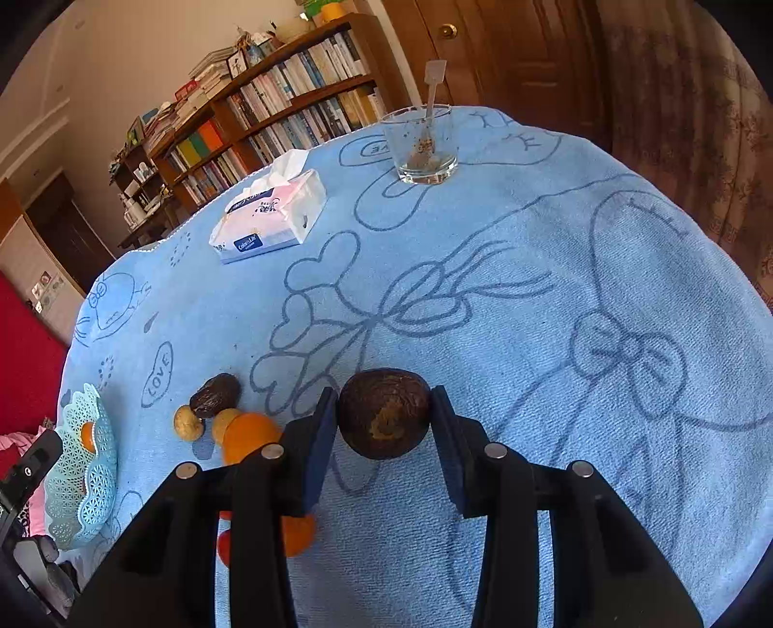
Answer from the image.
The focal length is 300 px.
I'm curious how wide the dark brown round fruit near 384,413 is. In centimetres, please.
3.6cm
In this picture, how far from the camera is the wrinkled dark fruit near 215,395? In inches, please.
6.8in
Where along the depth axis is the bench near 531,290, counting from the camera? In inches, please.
6.6in
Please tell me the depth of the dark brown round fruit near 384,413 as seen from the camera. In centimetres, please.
10.5cm
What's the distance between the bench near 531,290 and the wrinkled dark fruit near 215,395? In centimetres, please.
21.6cm
